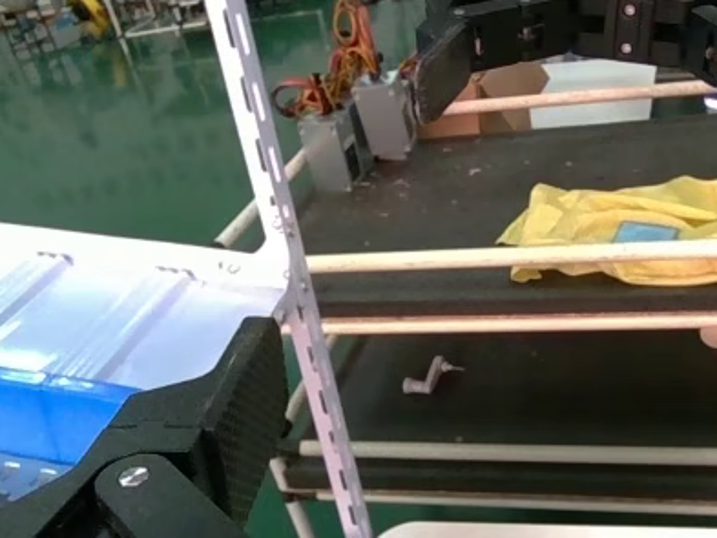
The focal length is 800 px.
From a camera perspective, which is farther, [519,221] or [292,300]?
[519,221]

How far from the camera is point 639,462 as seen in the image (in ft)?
4.445

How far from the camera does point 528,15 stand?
299mm

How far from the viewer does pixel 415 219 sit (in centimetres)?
143.1

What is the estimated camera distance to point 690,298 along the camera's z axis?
1117 millimetres

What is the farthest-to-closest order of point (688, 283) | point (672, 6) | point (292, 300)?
point (688, 283) > point (292, 300) > point (672, 6)

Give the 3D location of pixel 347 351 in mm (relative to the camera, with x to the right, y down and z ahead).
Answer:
(-17, 177, 1729)

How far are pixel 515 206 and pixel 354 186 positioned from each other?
0.343m

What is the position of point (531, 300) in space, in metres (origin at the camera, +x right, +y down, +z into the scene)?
(0.265, 0.047, 1.184)

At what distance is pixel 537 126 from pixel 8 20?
5.465 m

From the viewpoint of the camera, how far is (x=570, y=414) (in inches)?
57.68

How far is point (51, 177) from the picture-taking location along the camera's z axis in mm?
4300

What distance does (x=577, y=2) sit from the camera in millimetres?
299

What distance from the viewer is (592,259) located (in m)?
1.111

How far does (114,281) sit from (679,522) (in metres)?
1.073

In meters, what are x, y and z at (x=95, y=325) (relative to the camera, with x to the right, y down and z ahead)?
(-0.201, 0.045, 0.661)

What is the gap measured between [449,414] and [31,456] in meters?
1.081

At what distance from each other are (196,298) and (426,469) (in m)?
0.871

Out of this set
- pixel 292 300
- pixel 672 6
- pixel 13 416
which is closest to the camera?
pixel 672 6

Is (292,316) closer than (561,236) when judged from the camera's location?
Yes

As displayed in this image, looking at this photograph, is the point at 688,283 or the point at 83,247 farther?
the point at 688,283

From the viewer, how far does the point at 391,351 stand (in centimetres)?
171.6

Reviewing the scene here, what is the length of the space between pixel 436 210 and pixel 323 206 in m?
0.223
